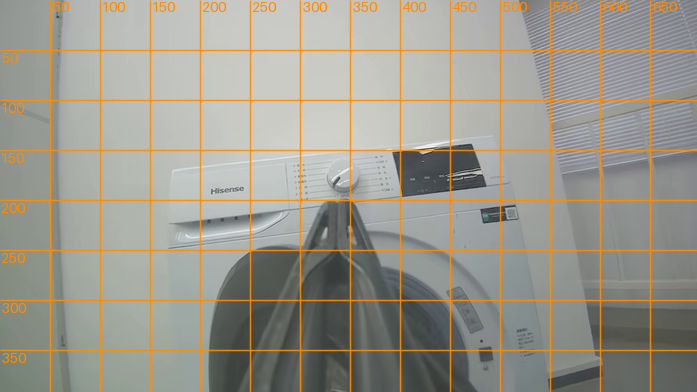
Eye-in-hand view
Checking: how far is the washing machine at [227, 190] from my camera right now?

19.1 inches

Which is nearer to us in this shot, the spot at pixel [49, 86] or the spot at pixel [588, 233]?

the spot at pixel [49, 86]

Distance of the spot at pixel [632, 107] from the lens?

51.5 inches

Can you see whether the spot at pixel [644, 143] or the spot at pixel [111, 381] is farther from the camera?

the spot at pixel [644, 143]

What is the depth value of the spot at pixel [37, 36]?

35.8 inches

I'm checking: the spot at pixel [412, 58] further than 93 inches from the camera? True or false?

false

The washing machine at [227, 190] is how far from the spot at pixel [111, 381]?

39.9 inches

